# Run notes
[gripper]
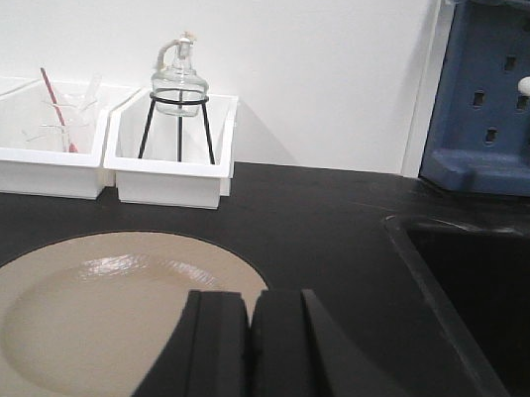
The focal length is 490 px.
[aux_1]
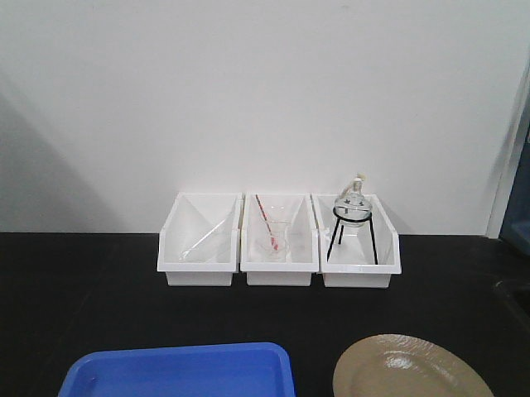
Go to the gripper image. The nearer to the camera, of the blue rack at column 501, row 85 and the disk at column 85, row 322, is the disk.
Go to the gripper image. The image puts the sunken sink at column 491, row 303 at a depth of 64.5 centimetres.
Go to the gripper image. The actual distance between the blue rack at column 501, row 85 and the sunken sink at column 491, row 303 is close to 34.1 centimetres.
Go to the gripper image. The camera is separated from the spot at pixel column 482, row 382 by 38.0 centimetres.
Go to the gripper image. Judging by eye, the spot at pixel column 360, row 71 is 79.1 centimetres from the camera.
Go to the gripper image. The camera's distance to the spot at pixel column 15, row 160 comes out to 59.6 centimetres.
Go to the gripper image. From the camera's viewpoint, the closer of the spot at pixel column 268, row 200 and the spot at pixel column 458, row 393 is the spot at pixel column 458, row 393.
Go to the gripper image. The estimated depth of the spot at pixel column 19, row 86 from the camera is 72.9 centimetres.
